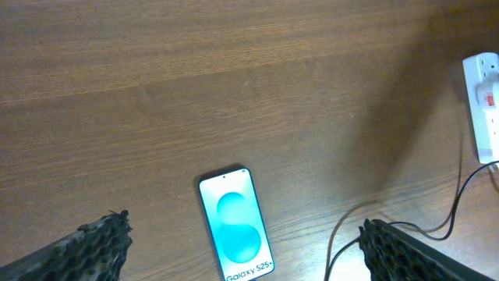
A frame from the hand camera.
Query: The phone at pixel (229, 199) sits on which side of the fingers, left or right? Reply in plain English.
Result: It's left for the phone.
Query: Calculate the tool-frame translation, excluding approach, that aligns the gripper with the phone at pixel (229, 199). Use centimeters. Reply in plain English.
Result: Move 2.8 centimetres left and 15.5 centimetres down.
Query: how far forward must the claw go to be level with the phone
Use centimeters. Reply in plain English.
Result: Still 20.9 centimetres.
